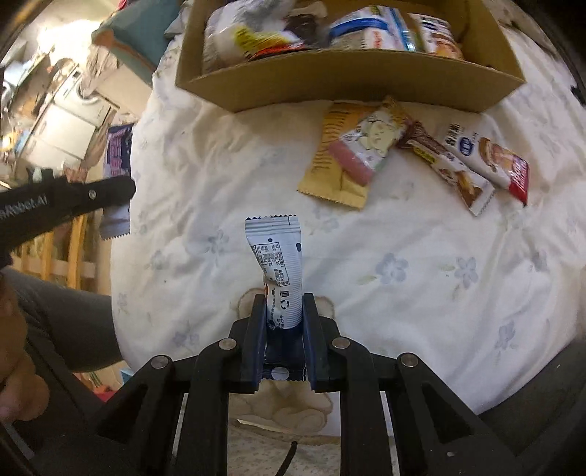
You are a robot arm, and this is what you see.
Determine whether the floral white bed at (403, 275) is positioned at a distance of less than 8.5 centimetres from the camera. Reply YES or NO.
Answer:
NO
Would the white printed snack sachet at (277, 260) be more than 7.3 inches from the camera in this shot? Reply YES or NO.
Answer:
NO
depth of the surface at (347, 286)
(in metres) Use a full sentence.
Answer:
The range from the camera to the surface at (347, 286) is 0.145 metres.
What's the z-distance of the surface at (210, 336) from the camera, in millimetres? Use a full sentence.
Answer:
The estimated depth of the surface at (210, 336) from the camera is 164 millimetres.
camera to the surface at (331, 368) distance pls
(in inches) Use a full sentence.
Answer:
The distance between the lens and the surface at (331, 368) is 2.6 inches.
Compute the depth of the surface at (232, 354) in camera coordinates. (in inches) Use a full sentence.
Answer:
In camera coordinates, the surface at (232, 354) has a depth of 2.7 inches.
